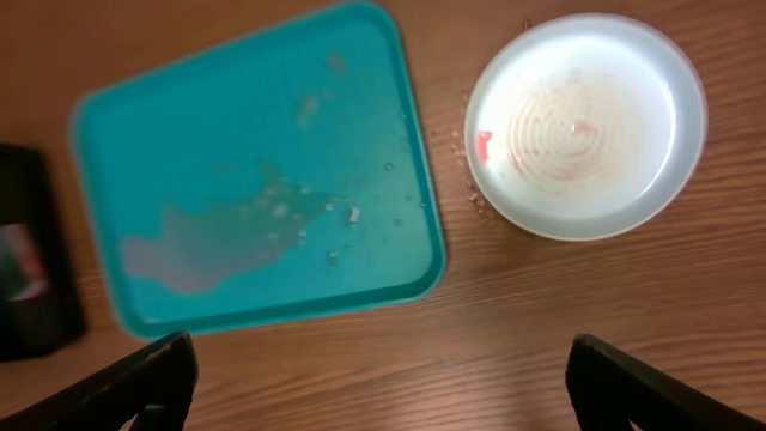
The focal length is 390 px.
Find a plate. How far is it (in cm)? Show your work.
Position in the image: (588, 72)
Edge pixels: (464, 126), (705, 126)
Span in pixels = 705 − 464 = 241 px
True span ≈ 19.5 cm
Depth = focal length × true span ÷ span in pixels = 390 × 19.5 ÷ 241 = 31.6 cm
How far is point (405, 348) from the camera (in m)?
0.412
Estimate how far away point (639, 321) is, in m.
0.357
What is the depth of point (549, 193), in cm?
35.8
